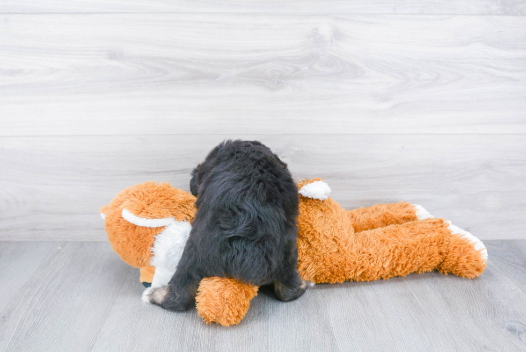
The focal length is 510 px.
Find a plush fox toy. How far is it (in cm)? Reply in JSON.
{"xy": [320, 243], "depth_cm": 100.3}
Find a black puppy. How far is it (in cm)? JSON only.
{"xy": [240, 225], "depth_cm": 86.4}
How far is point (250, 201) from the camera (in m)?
0.87
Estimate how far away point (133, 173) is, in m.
1.15
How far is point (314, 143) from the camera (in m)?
1.14
